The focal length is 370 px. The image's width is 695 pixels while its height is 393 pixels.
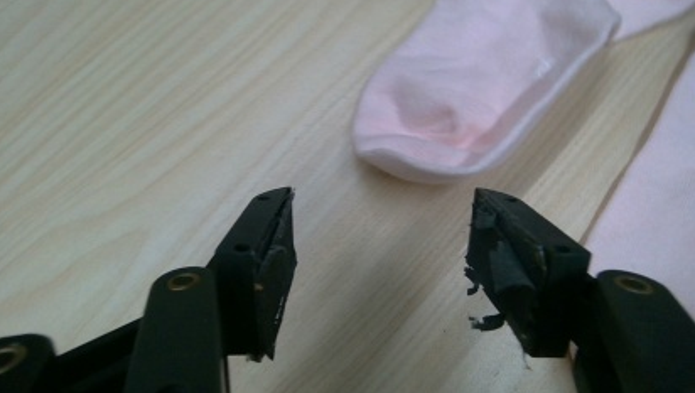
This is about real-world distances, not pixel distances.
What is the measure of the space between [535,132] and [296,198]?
0.098 m

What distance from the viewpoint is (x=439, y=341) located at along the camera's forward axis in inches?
4.78

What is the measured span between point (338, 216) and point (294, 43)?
8.3 centimetres

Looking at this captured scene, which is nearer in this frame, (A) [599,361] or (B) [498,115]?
(A) [599,361]

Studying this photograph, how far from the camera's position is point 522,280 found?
75 millimetres

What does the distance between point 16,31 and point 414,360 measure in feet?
0.744

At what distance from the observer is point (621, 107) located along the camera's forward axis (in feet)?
0.482

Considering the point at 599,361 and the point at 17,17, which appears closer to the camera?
the point at 599,361

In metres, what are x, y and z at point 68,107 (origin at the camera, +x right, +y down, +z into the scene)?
(-0.120, -0.039, 0.157)

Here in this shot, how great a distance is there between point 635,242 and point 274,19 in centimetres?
17.1

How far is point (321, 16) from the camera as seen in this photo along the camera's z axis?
167mm

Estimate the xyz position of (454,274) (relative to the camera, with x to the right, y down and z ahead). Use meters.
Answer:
(0.038, 0.027, 0.128)

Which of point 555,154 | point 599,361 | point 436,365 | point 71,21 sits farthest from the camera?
point 71,21

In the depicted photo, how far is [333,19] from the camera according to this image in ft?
0.546

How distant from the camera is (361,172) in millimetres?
142

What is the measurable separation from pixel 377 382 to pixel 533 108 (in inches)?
4.50

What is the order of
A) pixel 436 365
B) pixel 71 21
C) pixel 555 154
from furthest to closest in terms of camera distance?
pixel 71 21, pixel 555 154, pixel 436 365

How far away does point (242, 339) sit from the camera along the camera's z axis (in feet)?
0.238

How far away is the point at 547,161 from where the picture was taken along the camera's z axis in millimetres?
140

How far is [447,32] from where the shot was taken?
15.2 centimetres

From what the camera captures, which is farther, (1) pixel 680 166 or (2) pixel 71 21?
(2) pixel 71 21

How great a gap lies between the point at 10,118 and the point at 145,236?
86mm

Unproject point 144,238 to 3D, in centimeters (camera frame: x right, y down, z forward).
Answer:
(-7.6, 1.6, 13.7)
